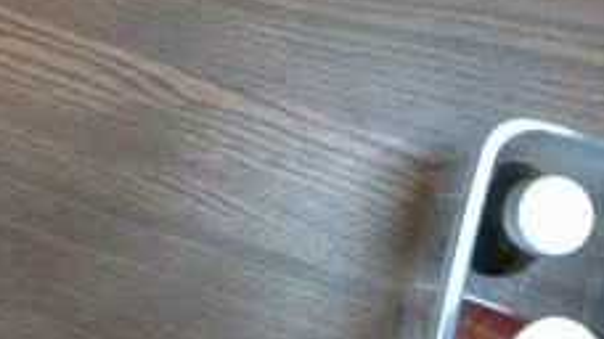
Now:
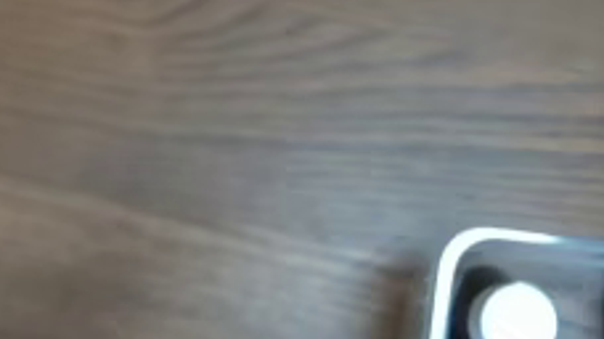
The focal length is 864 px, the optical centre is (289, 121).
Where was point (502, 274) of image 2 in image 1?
[538, 170]
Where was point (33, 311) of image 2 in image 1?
[60, 153]
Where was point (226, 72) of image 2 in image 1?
out of view
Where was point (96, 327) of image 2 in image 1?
[121, 177]
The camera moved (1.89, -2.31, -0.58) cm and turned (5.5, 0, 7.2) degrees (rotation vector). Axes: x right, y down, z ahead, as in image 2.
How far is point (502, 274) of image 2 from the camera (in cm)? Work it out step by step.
Match in image 1: (538, 170)
Lens distortion: small
Corrected for the turn = (538, 170) rotated by (-5.5, 0, -7.2) degrees = (550, 222)
Disparity in y = 222 − 274 = -52 px
Pixels from centre = 222 − 121 = 101 px
Depth = (focal length × move down − pixels from centre × move ahead) / disparity = (864 × (-2.31) − 101 × (-0.58)) / (-52) = (-1995.84 − (-58.58)) / (-52) = -1937.26 / (-52) = 37.3 cm
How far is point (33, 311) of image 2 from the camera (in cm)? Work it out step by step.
Match in image 1: (60, 153)
Lens distortion: small
Corrected for the turn = (60, 153) rotated by (-5.5, 0, -7.2) degrees = (69, 265)
Disparity in y = 265 − 311 = -46 px
Pixels from centre = 265 − 121 = 144 px
Depth = (focal length × move down − pixels from centre × move ahead) / disparity = (864 × (-2.31) − 144 × (-0.58)) / (-46) = (-1995.84 − (-83.52)) / (-46) = -1912.32 / (-46) = 41.6 cm
